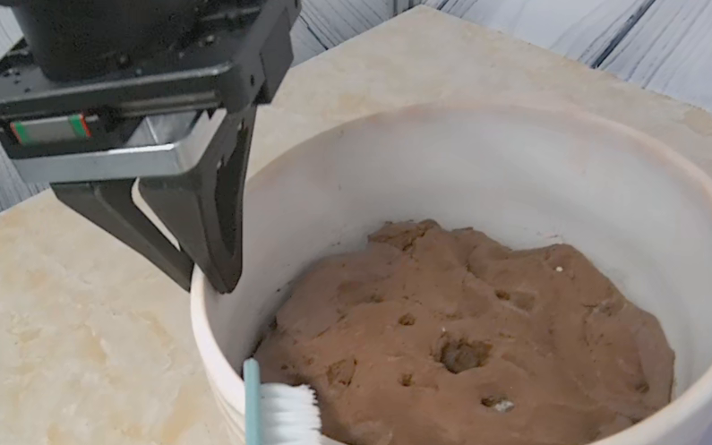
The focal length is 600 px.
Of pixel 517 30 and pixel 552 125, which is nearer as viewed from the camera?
pixel 552 125

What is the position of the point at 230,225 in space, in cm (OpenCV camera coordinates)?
(-4.9, 0.2, 23.2)

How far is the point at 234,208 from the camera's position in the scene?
22.9 centimetres

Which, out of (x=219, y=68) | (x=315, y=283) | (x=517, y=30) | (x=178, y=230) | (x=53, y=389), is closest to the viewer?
(x=219, y=68)

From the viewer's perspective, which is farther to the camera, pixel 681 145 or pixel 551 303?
pixel 681 145

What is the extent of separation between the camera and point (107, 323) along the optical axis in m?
0.46

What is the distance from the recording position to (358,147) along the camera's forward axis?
1.051ft

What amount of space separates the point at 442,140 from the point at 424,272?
0.213 ft

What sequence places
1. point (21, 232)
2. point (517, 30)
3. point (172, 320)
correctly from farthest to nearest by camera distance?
point (517, 30) → point (21, 232) → point (172, 320)

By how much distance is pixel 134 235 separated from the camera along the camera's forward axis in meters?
0.23

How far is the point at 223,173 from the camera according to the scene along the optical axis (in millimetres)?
220

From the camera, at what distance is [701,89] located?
62.7 centimetres

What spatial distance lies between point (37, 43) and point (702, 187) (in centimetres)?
24.3

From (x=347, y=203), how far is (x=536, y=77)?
0.40 metres

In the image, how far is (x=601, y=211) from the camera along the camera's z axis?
1.000 feet

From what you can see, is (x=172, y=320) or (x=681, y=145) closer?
(x=172, y=320)

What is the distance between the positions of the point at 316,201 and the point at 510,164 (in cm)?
9.4

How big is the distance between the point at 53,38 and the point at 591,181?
233 millimetres

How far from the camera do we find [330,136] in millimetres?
313

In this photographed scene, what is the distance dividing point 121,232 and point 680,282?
22.5cm

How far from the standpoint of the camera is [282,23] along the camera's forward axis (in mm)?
195

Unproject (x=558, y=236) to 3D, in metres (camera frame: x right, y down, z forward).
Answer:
(0.093, 0.010, 0.318)

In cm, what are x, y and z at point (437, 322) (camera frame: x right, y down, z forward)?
(3.4, 4.3, 27.5)
